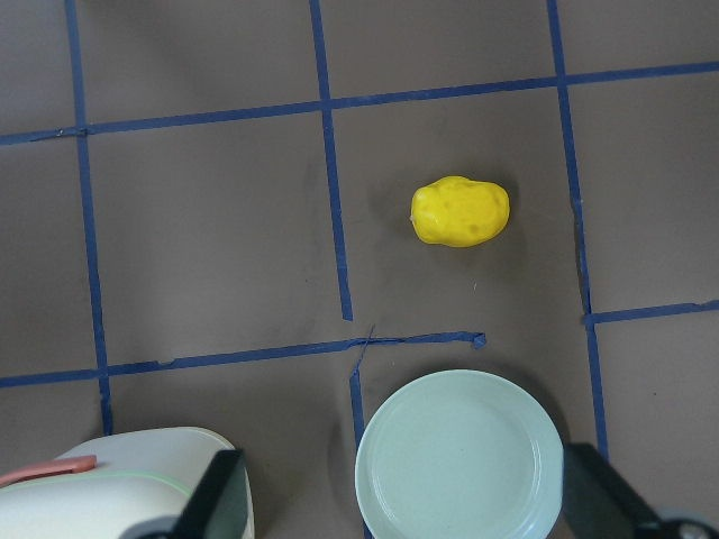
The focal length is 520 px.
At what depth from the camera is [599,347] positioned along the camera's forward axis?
0.515 meters

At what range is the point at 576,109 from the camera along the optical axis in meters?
0.518

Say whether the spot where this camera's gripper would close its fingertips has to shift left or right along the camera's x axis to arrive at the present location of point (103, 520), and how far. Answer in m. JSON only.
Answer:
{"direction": "left", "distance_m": 0.180}

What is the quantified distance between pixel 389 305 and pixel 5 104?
16.93 inches

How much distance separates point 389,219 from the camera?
51.5 cm

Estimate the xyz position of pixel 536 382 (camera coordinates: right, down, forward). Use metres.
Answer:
(0.169, 0.115, 0.514)

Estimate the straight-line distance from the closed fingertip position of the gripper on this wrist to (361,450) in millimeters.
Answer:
352

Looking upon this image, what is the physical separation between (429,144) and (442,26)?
11.9 cm

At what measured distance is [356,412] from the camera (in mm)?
512

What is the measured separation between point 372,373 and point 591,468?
0.390m

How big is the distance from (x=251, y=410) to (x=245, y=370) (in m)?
0.040

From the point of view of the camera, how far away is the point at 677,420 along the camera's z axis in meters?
0.515

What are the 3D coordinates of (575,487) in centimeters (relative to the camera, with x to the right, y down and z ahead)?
(5.6, 5.9, 13.7)

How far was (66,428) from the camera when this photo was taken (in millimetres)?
509

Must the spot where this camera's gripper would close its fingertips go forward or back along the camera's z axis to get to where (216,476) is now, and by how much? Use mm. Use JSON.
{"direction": "back", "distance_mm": 31}

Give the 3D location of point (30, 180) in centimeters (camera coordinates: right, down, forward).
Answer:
(-33.1, -8.5, 51.0)

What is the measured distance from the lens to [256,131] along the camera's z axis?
1.686 ft

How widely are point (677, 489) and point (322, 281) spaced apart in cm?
41.0

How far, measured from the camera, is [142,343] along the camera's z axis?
1.675 feet

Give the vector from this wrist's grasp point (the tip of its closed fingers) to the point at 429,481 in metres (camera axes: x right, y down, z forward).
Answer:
(0.051, 0.149, 0.345)

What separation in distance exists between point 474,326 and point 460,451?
123mm

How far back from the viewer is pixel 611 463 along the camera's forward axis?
1.689ft
